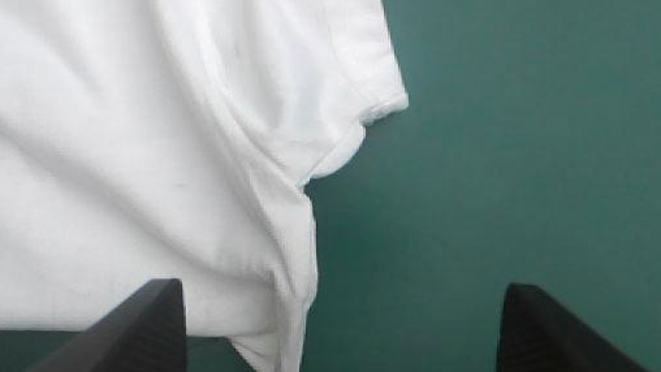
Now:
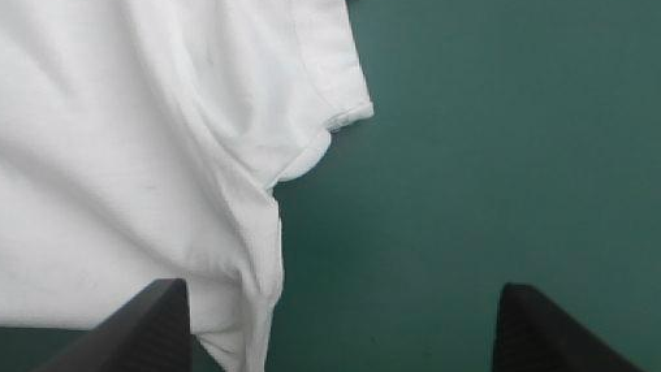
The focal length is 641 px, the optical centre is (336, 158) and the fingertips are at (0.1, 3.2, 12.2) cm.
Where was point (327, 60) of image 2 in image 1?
[359, 49]
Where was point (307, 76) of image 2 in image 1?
[339, 66]
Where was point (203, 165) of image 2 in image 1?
[234, 163]
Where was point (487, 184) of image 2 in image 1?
[524, 179]
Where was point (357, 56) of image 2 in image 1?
[390, 44]
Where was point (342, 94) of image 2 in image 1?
[376, 84]
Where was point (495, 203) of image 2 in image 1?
[532, 200]
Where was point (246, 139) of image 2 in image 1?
[277, 134]
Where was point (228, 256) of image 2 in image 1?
[260, 257]
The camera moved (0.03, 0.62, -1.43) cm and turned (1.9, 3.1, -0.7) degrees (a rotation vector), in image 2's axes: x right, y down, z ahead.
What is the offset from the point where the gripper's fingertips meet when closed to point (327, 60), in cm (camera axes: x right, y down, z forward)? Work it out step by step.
Same point in image 1: (359, 49)
Lens distortion: small
Without the rotation = (359, 49) rotated by (-1.9, -3.1, 0.7) degrees = (325, 71)
Disparity in y = 71 - 60 = 11 px
Pixels from centre = 71 - 158 = -87 px
Depth = (focal length × move down - pixels from centre × move ahead) / disparity = (641 × 0.62 - (-87) × (-1.43)) / 11 = (397.42 - 124.41) / 11 = 273.01 / 11 = 24.8 cm
Right of the camera = (x - centre x) × depth / focal length = (327 - 336) × 24.8 / 641 = -0.3 cm
Down from the camera = (y - centre y) × depth / focal length = (60 - 158) × 24.8 / 641 = -3.8 cm
Offset = (right, down, depth) - fingertips = (-0.3, -3.8, 24.8) - (0.1, 3.2, 12.2) = (-0.4, -7.0, 12.6) cm
Between the fingers? no
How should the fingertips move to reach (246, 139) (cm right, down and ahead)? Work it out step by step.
Same point in image 1: (277, 134)
Lens distortion: small
Without the rotation = (277, 134) rotated by (-1.9, -3.1, 0.7) degrees = (242, 154)
Disparity in y = 154 - 139 = 15 px
Pixels from centre = 154 - 158 = -4 px
Depth = (focal length × move down - pixels from centre × move ahead) / disparity = (641 × 0.62 - (-4) × (-1.43)) / 15 = (397.42 - 5.72) / 15 = 391.7 / 15 = 26.1 cm
Right of the camera = (x - centre x) × depth / focal length = (246 - 336) × 26.1 / 641 = -3.7 cm
Down from the camera = (y - centre y) × depth / focal length = (139 - 158) × 26.1 / 641 = -0.8 cm
Offset = (right, down, depth) - fingertips = (-3.7, -0.8, 26.1) - (0.1, 3.2, 12.2) = (-3.8, -4.0, 13.9) cm
Between the fingers? no
